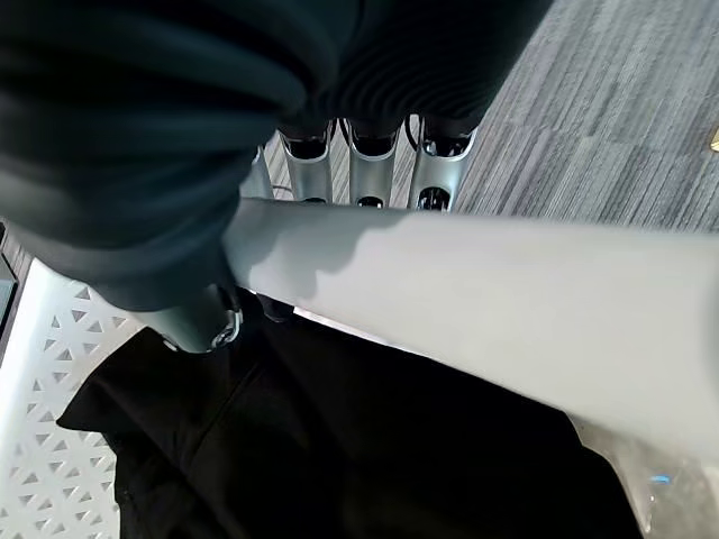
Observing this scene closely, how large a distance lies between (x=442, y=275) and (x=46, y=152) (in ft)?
0.21

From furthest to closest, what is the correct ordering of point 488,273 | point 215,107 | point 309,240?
1. point 309,240
2. point 488,273
3. point 215,107

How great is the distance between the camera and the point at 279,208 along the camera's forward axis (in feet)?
0.31

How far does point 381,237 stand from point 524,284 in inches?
1.32

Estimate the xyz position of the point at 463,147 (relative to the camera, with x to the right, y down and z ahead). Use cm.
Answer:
(4.0, -4.5, 11.5)

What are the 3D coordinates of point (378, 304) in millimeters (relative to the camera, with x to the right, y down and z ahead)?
(9, 4, 82)

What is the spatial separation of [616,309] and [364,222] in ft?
0.17

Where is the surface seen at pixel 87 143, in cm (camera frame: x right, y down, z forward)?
(-2.7, -1.5, 3.8)

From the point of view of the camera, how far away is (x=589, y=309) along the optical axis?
57mm

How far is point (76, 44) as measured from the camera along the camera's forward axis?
31 mm

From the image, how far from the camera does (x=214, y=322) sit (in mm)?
100

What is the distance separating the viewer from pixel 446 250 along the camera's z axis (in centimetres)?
7.6

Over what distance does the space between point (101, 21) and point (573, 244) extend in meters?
0.07

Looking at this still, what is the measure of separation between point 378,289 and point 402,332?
0.01 metres

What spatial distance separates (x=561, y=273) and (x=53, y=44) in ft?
0.23

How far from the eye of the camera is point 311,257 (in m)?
0.09

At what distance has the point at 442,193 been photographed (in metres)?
0.13

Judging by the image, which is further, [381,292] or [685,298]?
[381,292]

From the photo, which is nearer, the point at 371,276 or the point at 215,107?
the point at 215,107

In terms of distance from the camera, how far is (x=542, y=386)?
6.1 centimetres

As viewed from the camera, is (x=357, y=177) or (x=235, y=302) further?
(x=357, y=177)

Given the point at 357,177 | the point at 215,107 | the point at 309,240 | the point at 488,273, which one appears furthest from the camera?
the point at 357,177

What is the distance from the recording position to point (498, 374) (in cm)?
6.5
